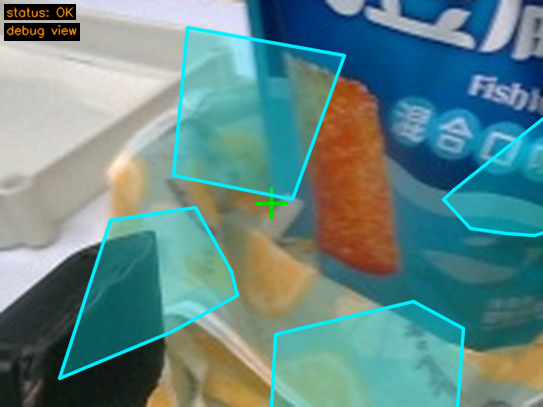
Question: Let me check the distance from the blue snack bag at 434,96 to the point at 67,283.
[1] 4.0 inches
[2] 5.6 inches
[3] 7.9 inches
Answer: [2] 5.6 inches

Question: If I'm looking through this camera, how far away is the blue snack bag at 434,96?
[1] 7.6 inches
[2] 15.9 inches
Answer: [1] 7.6 inches

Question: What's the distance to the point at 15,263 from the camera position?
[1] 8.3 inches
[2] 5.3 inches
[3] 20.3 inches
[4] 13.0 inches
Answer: [4] 13.0 inches

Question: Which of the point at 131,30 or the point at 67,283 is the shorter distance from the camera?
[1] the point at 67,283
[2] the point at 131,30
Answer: [1] the point at 67,283

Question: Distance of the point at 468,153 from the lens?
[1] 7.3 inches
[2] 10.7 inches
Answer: [1] 7.3 inches

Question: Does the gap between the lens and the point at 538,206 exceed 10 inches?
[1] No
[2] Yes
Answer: [1] No

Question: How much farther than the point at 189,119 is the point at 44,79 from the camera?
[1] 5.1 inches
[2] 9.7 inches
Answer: [2] 9.7 inches

